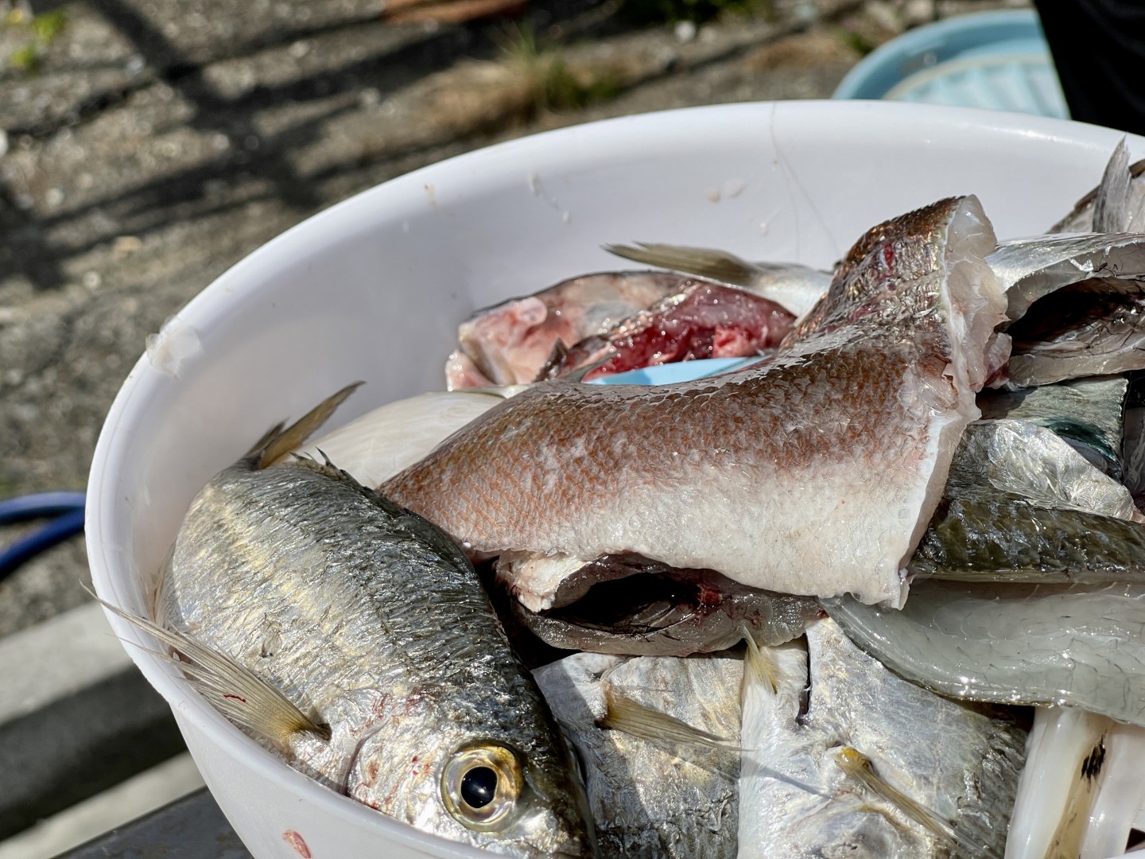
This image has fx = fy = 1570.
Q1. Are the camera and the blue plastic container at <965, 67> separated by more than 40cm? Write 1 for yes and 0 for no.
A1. 1

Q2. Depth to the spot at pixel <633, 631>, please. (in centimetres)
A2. 43.2

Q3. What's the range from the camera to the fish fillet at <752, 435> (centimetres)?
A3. 41.3

